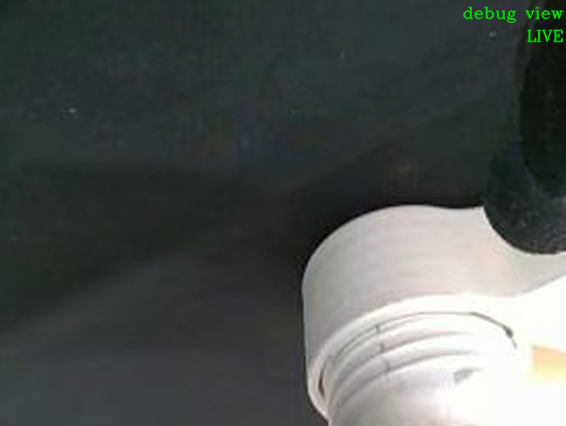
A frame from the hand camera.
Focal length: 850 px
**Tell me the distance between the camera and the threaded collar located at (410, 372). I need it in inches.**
Around 8.5 inches

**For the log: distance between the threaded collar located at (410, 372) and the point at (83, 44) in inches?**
Around 4.7 inches

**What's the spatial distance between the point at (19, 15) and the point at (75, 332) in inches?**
Around 4.5 inches

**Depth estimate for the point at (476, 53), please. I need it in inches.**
Around 9.0 inches

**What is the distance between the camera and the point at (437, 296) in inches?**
Around 8.9 inches

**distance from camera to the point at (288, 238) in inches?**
Around 10.4 inches

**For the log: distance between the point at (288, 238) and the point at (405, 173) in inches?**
Around 1.7 inches

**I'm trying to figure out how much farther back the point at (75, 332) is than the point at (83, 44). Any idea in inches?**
Around 2.6 inches

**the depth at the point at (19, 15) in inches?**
Around 8.4 inches

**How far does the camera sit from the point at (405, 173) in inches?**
Around 9.9 inches

